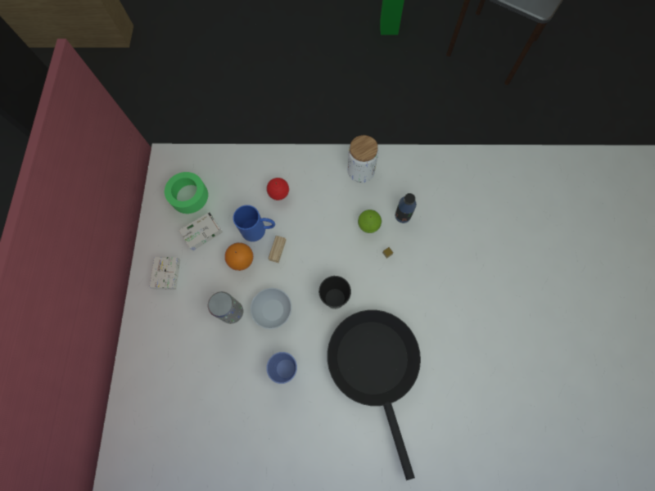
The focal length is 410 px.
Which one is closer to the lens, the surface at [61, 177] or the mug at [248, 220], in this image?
Looks like the surface at [61, 177].
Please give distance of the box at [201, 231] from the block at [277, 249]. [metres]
~0.229 m
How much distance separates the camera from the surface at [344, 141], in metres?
I'd estimate 2.298 m.
